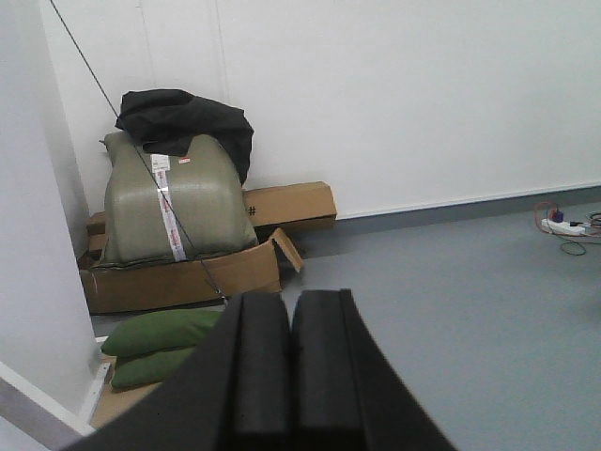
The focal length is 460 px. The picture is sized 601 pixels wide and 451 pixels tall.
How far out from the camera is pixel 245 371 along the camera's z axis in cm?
9.0

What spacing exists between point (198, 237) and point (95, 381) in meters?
0.638

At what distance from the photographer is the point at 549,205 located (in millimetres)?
2757

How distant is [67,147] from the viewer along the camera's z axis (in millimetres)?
2255

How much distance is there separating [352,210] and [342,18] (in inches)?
40.22

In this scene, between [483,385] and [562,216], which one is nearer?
[483,385]

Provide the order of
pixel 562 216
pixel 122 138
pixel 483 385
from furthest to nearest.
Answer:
1. pixel 562 216
2. pixel 122 138
3. pixel 483 385

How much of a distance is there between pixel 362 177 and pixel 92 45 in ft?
4.969

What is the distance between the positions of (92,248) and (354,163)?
1400mm

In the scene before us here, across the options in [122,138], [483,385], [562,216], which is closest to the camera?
[483,385]

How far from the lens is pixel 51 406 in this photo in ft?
3.093

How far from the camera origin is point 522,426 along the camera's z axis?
1.264 meters

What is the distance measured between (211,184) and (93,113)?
79.3cm

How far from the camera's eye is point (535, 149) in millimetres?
2660

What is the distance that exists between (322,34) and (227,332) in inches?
94.39

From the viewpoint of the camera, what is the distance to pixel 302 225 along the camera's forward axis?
230.0cm

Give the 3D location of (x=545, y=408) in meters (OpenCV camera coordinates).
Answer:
(0.720, 0.574, 1.316)

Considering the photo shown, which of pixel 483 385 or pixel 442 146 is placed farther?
pixel 442 146

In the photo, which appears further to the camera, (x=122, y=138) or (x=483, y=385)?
(x=122, y=138)

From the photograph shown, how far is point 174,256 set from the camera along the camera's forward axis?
1919 mm

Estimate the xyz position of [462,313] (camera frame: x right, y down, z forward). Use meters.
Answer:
(0.672, 0.422, 1.814)

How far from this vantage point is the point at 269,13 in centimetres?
226.9

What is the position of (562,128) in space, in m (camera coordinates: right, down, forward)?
(1.543, -0.434, 2.639)
